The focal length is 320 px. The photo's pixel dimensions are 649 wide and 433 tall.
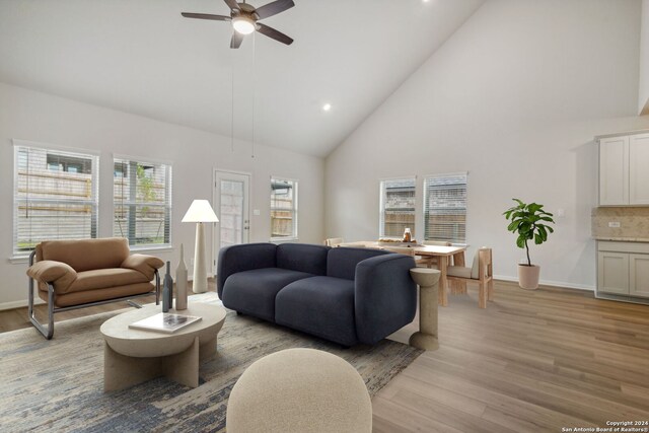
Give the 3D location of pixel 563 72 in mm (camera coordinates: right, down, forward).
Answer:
(3738, -2254, 4953)

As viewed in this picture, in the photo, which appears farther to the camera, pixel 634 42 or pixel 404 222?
pixel 404 222

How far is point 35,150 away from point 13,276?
60.6 inches

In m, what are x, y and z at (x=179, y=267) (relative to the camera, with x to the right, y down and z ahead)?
(-1.07, 0.37, 2.34)

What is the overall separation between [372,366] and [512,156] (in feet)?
15.4

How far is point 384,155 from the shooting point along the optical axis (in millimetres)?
6898

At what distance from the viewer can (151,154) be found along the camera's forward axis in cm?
489

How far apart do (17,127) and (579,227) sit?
7692mm

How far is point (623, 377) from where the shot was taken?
2152mm

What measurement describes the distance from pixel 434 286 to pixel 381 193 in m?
4.43

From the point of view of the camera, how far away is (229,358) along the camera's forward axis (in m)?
2.39

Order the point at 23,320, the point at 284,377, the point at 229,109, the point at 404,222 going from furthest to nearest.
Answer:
the point at 404,222, the point at 229,109, the point at 23,320, the point at 284,377

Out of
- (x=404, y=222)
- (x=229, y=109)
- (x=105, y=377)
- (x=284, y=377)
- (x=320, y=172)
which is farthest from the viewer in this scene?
(x=320, y=172)

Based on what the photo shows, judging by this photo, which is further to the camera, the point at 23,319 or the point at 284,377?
the point at 23,319

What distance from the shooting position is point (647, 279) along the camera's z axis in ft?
13.1

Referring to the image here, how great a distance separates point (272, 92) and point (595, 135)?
4993mm

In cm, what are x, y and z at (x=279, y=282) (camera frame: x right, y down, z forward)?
(-43, 63, 304)

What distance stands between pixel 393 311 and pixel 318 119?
4.77 metres

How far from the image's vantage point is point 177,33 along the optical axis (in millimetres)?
3822

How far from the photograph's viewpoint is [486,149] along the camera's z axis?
563cm

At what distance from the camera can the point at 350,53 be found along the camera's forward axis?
5195 millimetres

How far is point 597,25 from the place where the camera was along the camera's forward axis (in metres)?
4.68

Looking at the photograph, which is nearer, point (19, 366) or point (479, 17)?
point (19, 366)
